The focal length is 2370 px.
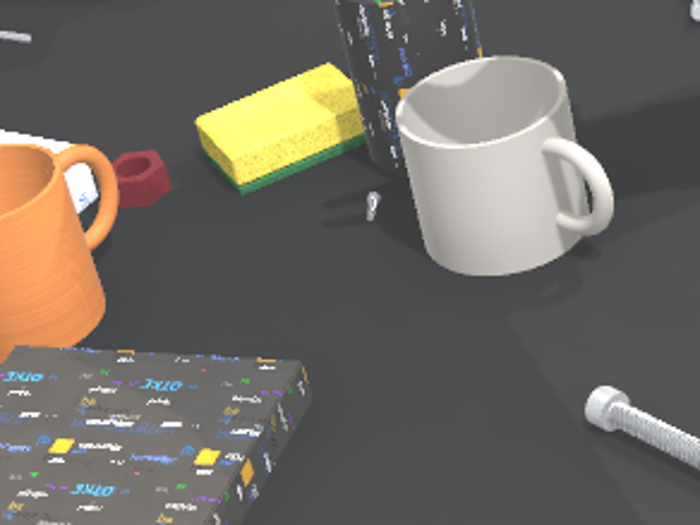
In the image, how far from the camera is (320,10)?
58.59 inches

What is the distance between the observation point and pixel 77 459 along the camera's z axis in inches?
43.78

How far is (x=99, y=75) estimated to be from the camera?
1.48m

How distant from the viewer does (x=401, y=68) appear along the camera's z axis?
125.4 centimetres
